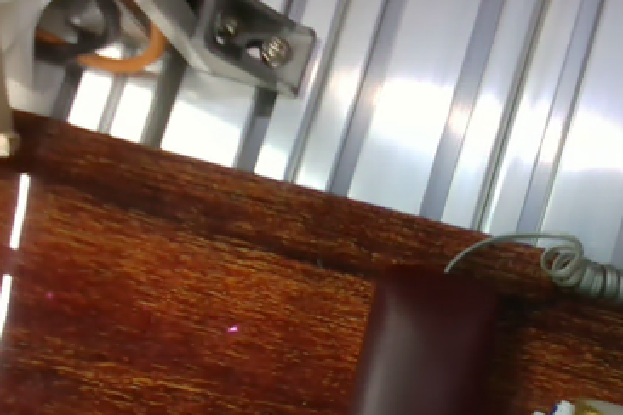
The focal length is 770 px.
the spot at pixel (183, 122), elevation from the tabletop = 0.0 centimetres.
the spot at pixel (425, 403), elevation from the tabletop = 2.6 centimetres.
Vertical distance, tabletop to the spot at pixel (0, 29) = 2.1 centimetres.
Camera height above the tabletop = 30.4 centimetres.
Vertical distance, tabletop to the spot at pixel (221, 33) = 2.6 centimetres.
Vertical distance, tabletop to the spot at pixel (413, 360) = 2.5 centimetres.
